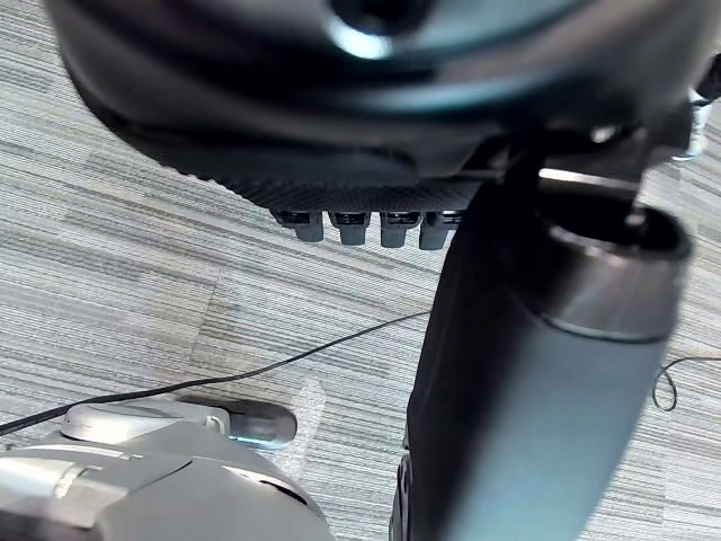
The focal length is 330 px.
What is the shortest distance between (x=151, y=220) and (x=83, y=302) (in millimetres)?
172

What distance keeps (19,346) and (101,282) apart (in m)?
0.16

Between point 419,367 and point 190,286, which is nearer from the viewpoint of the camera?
point 419,367

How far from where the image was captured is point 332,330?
2.027 ft

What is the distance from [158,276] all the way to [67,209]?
0.624 ft

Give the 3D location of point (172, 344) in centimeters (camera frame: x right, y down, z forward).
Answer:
(-34.1, 9.5, 56.6)

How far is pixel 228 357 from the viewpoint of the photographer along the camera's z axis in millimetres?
579

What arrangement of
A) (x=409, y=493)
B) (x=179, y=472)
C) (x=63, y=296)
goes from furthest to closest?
(x=63, y=296) → (x=179, y=472) → (x=409, y=493)

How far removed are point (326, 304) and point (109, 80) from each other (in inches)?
22.98

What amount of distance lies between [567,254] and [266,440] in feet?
2.00

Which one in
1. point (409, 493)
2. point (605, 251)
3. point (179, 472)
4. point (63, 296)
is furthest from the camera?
point (63, 296)

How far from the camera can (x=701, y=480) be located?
74.3 cm

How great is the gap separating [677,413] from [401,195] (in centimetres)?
101.7

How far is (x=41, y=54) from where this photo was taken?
0.59 metres

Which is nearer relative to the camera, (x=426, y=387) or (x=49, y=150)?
(x=426, y=387)

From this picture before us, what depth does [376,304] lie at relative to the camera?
2.096 feet

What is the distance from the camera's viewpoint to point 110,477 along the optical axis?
6.30 inches

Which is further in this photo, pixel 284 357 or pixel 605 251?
pixel 284 357

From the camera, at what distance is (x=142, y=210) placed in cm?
58.6

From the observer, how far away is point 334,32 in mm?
37

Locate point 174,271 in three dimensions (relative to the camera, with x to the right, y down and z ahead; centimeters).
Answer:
(-34.9, -2.9, 58.1)

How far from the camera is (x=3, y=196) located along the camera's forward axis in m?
0.55

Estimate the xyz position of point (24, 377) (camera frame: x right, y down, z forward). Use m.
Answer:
(-0.558, 0.142, 0.522)
